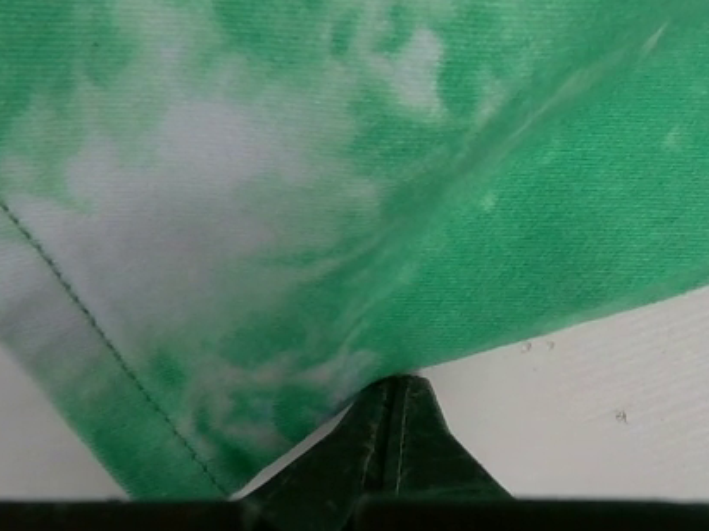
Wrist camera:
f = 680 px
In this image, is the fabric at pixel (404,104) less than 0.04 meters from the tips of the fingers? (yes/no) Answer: No
